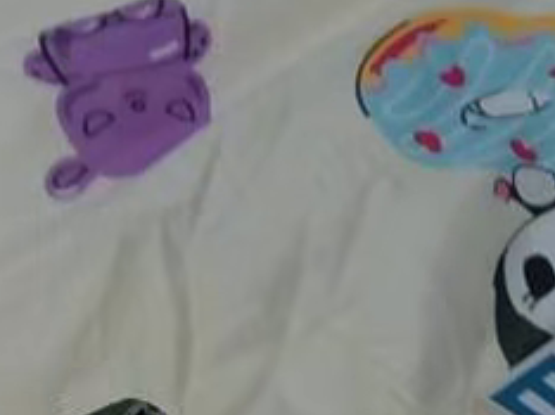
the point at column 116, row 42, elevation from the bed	0 cm.
